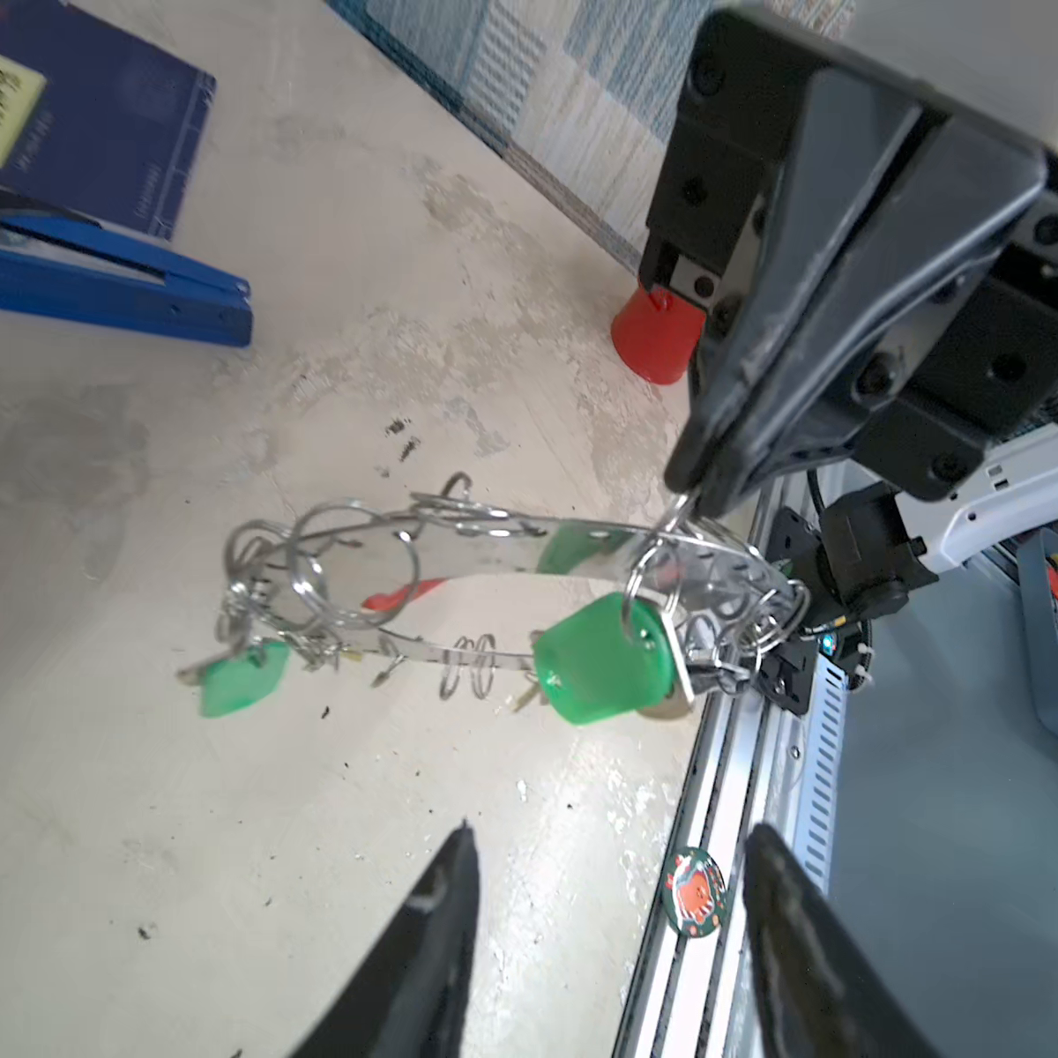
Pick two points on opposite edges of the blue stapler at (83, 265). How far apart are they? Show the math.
True size ≈ 5.8 cm
Opposite edges: (75, 320), (91, 221)
Apparent size = √((91 - 75)² + (320 - 221)²) = 100 px
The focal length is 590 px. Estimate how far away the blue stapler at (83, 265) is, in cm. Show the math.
Distance = focal length × true size / apparent size = 590 × 5.8 / 100 = 34.2 cm
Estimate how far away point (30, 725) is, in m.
0.273
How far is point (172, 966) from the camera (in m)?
0.262
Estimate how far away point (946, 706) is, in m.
0.617
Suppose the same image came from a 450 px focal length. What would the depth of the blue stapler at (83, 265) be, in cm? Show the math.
Distance = focal length × true size / apparent size = 450 × 5.8 / 100 = 26.1 cm
